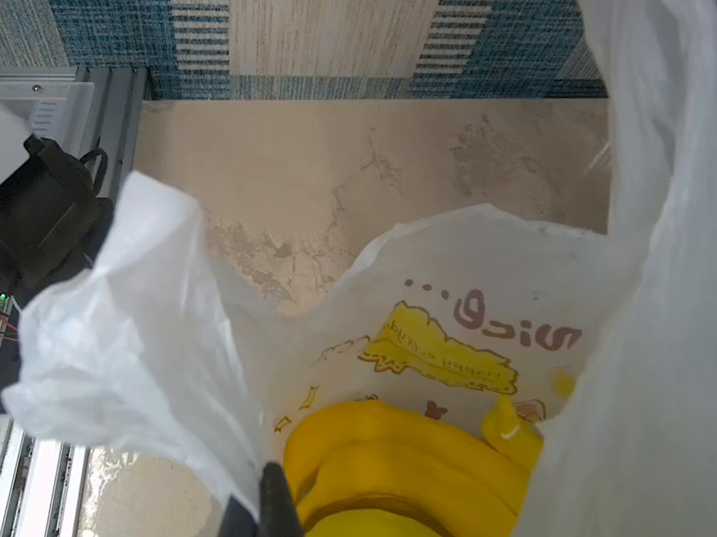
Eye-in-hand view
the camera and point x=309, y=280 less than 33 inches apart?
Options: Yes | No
Yes

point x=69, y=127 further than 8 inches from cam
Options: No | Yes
Yes

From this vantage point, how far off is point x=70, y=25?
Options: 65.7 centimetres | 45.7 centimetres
45.7 centimetres

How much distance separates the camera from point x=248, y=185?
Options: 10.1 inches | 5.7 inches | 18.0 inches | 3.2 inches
18.0 inches

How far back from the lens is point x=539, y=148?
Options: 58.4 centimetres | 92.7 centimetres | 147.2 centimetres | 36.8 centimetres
58.4 centimetres

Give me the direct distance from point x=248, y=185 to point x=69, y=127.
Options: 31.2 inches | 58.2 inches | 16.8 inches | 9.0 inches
9.0 inches

